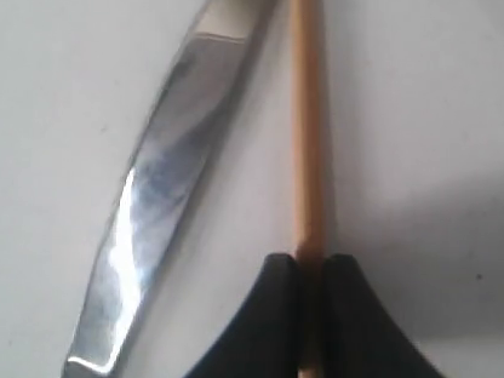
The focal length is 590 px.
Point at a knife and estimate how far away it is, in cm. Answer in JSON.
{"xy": [189, 115], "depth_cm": 12.9}
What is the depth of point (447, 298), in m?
0.120
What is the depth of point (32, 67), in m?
0.135
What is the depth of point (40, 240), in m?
0.135
